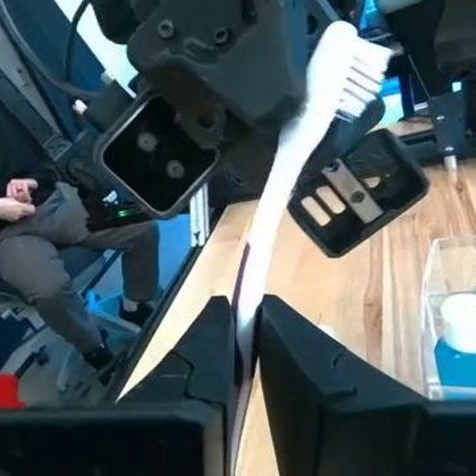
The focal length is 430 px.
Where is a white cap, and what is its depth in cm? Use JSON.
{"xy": [466, 308], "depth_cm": 20.8}
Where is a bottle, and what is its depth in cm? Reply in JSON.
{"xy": [471, 345], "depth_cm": 20.0}
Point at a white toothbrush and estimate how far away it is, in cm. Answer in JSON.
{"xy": [329, 105], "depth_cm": 10.7}
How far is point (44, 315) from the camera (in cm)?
142.7
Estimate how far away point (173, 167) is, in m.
0.186
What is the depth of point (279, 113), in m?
0.104
